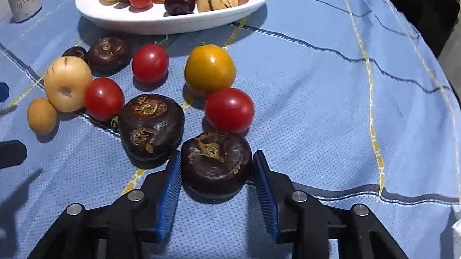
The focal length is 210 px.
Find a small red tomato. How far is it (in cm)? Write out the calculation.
Pixel: (228, 109)
Edges: (205, 104), (253, 114)
Span in pixels = √((253 − 205)² + (114 − 104)²) = 49 px
Real span ≈ 3.1 cm
Depth = focal length × real span / span in pixels = 210 × 3.1 / 49 = 13.3 cm
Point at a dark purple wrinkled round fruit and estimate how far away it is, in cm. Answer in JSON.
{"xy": [180, 1], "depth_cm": 19.8}
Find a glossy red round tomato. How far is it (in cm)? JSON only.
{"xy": [151, 59], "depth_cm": 15.1}
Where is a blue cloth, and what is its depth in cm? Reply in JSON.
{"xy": [304, 67], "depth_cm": 19.2}
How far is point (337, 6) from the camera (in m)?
0.31
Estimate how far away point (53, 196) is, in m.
0.10
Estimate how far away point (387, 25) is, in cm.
29.3
